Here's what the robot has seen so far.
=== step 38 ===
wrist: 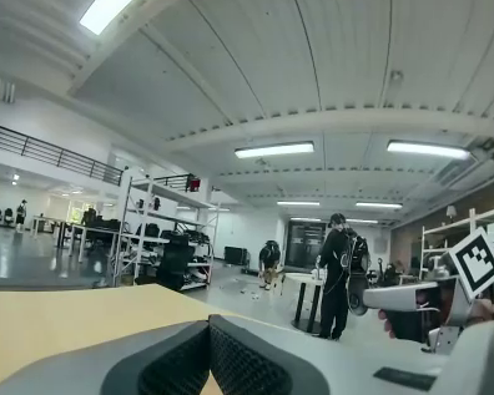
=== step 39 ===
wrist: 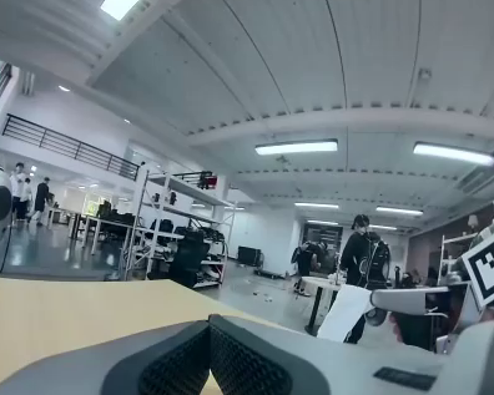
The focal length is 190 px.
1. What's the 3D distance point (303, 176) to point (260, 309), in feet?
9.4
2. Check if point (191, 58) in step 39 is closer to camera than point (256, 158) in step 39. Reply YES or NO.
YES
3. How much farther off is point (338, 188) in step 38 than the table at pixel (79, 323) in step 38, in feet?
14.9
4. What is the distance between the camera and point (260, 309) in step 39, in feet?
9.1
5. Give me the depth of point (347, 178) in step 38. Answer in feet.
13.6
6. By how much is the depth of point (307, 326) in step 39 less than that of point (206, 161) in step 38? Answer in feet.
5.4
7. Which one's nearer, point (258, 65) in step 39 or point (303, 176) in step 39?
point (258, 65) in step 39
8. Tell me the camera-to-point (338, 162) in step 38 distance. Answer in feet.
11.8
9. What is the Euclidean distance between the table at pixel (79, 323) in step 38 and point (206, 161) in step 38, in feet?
12.8
